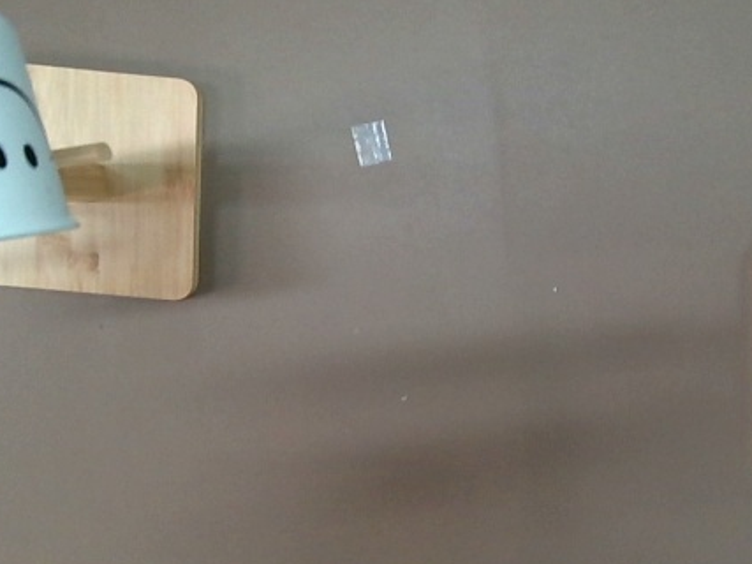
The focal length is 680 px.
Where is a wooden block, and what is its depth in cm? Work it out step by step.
Position in the image: (134, 203)
Edges: (85, 290), (104, 73)
Size in the image = sqrt((104 - 85)^2 + (290 - 73)^2) = 218 px
Physical size ≈ 15.7 cm
Distance = focal length * physical size / size in the image = 680 * 15.7 / 218 = 49.0 cm
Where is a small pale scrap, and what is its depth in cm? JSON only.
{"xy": [370, 136], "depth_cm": 50.1}
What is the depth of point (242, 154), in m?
0.502
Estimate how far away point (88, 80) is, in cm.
48.0
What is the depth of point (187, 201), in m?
0.497
